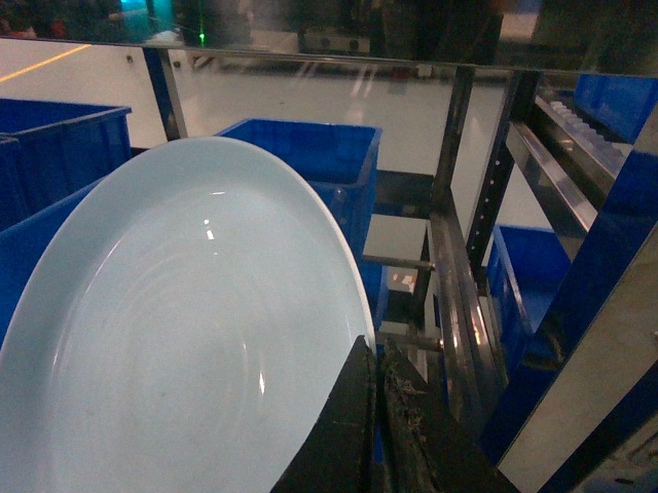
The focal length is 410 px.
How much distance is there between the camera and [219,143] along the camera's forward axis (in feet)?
0.493

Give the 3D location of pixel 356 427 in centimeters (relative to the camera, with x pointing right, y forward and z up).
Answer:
(0.3, 7.0, -2.9)

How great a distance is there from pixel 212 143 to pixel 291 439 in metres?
0.106

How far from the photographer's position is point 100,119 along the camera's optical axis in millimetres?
952

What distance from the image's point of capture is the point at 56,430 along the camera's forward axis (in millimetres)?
164

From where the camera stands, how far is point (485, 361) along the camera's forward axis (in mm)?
517

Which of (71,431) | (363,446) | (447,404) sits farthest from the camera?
(447,404)

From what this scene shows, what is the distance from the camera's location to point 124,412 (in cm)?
16.0

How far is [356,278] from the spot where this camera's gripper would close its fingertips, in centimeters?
1.9

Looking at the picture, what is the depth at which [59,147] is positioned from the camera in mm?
842

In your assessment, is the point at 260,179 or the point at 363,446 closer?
the point at 363,446

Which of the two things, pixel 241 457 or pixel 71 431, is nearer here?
pixel 241 457

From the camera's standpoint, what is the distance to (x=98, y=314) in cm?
17.8

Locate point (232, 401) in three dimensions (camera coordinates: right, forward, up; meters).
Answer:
(-0.035, 0.140, -0.050)

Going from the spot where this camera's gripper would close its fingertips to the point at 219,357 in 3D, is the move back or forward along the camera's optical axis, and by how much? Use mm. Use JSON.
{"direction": "forward", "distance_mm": 47}

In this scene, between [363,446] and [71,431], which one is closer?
[363,446]

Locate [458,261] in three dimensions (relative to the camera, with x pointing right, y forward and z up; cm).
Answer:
(21.5, 72.9, -1.1)

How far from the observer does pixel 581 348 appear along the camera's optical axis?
191 millimetres

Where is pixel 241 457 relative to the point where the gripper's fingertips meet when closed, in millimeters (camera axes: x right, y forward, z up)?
(-39, 28, -41)

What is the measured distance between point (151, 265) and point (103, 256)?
0.085ft

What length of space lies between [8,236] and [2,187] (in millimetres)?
391

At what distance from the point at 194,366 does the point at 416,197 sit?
89.7 cm

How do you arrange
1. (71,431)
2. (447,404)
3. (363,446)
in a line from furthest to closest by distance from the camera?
(447,404) > (71,431) > (363,446)

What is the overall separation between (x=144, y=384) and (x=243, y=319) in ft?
0.172

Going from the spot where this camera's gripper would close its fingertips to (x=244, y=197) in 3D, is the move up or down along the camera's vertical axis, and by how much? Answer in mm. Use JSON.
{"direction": "up", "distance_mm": 44}

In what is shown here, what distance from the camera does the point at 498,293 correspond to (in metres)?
1.097

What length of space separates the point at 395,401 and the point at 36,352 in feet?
0.552
